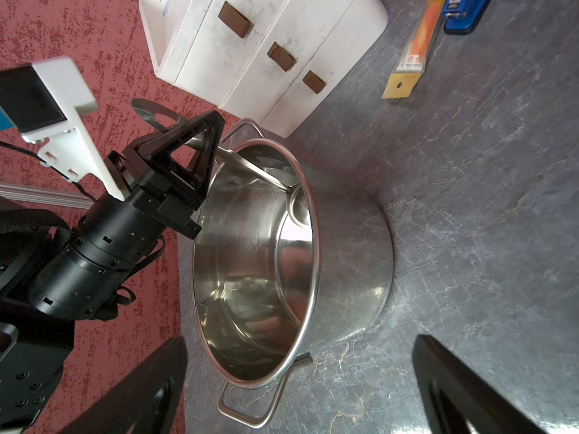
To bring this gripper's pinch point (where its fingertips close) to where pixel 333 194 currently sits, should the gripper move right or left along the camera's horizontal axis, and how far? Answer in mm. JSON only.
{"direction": "right", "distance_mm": 42}

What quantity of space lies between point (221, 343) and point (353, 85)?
0.424 meters

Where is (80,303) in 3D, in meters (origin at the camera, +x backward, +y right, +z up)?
(-0.204, -0.169, -0.065)

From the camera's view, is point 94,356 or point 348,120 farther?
point 94,356

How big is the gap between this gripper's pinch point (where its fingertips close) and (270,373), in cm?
15.8

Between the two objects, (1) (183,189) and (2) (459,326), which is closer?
(1) (183,189)

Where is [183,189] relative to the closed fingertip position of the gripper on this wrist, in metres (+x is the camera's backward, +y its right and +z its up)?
(-0.126, -0.098, 0.073)

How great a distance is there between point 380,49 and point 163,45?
0.343 meters

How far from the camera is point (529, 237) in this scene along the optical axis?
0.229 m

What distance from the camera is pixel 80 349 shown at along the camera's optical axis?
2.221ft

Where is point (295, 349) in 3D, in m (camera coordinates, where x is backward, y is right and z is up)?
(-0.208, 0.006, -0.105)

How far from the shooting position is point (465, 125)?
0.279 metres

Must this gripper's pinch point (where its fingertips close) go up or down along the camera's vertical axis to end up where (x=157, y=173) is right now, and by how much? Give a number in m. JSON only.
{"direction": "up", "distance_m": 0.080}

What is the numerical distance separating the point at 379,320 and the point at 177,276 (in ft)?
2.634

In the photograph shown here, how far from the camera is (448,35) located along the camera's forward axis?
0.303 metres

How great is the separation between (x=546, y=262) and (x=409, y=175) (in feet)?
0.514

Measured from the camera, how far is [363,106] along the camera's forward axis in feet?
1.270

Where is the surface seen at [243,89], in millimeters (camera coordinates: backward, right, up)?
(-396, -74, 194)

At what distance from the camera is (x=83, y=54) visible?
19.52 inches

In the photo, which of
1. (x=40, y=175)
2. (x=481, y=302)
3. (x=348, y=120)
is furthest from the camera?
(x=40, y=175)

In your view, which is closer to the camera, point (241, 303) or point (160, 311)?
point (241, 303)

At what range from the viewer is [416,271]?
0.301 metres

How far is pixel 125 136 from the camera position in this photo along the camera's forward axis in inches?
26.60

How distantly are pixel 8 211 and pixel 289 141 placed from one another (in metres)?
0.416

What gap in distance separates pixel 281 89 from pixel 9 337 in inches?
16.21

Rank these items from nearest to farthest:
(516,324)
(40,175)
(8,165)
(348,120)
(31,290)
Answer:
(31,290)
(516,324)
(348,120)
(8,165)
(40,175)

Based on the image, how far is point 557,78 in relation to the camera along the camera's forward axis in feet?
0.741
